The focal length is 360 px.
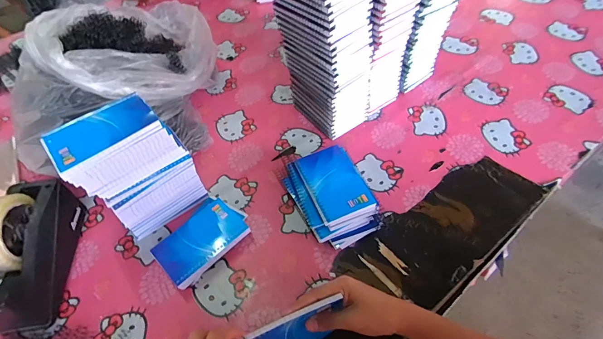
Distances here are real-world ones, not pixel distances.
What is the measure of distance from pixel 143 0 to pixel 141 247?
87.7cm

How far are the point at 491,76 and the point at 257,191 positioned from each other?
59.7cm

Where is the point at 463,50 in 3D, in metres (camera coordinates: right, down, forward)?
(0.393, -0.289, 0.870)

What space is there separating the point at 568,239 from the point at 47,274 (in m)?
1.987

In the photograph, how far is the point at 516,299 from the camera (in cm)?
142.5

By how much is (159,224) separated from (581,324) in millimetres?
1642

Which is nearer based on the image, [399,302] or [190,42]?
[399,302]

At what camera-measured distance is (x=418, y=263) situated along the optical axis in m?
0.542

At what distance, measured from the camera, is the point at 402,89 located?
2.520ft

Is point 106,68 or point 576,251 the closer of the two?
point 106,68

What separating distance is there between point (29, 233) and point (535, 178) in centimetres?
81.7

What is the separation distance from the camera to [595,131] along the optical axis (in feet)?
2.300

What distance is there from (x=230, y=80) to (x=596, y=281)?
172.3cm

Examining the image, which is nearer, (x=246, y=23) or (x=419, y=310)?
(x=419, y=310)

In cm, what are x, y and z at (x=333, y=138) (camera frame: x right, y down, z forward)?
(6.2, -6.0, 70.0)

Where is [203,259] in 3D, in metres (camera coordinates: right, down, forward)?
(-0.148, 0.136, 0.541)

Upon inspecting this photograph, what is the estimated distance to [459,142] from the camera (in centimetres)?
68.5

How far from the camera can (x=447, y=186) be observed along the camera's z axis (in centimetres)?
62.2

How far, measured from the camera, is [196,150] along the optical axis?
2.289 feet

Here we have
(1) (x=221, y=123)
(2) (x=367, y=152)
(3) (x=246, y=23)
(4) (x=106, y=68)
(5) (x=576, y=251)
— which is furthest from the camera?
(5) (x=576, y=251)

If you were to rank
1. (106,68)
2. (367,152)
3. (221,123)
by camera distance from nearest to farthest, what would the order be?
(106,68), (367,152), (221,123)

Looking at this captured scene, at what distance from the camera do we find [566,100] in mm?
758

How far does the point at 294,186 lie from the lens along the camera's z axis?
591mm
